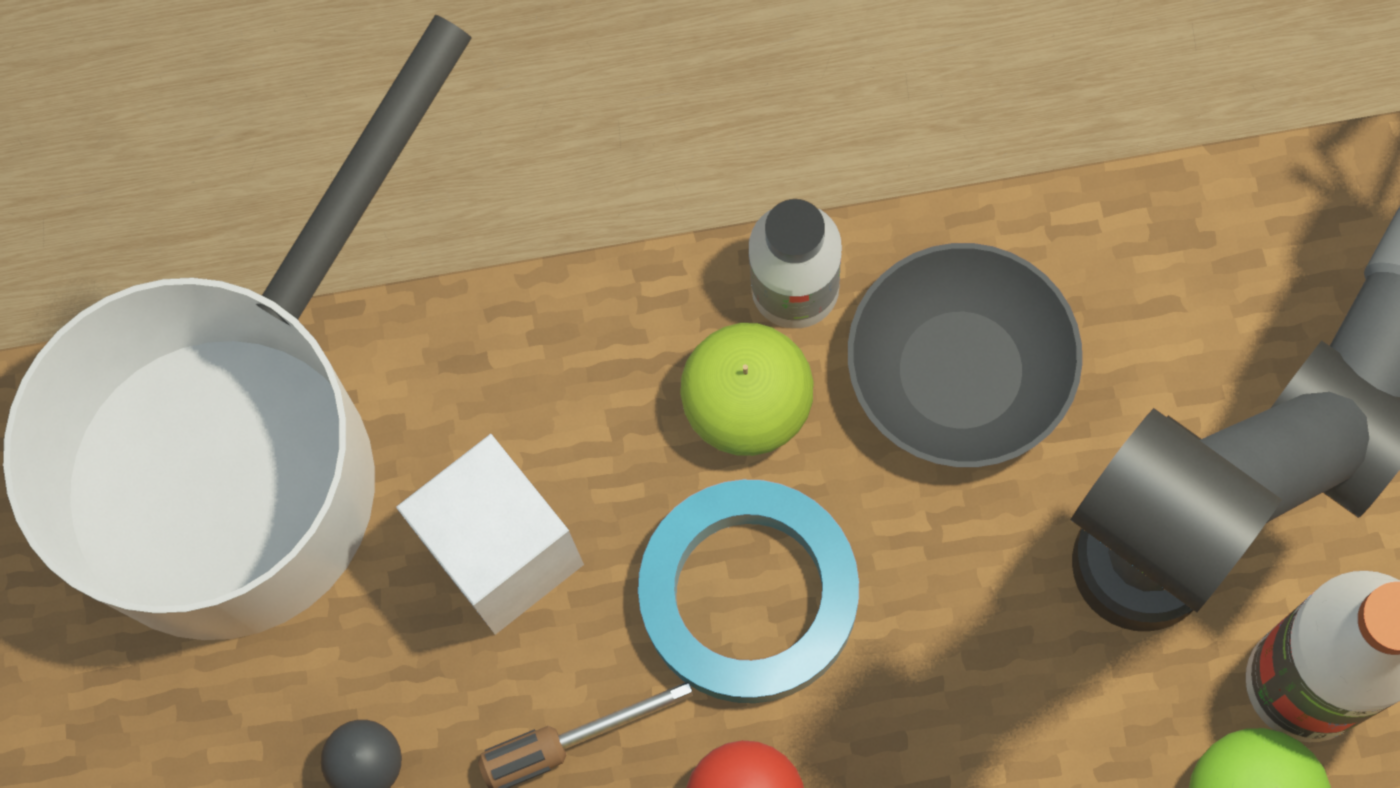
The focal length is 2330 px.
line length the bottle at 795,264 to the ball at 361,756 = 1.1 feet
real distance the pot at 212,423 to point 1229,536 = 2.0 feet
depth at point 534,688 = 4.0 feet
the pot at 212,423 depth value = 4.1 feet
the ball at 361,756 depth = 3.8 feet
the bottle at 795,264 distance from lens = 3.9 feet
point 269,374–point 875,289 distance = 1.1 feet
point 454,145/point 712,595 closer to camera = point 712,595
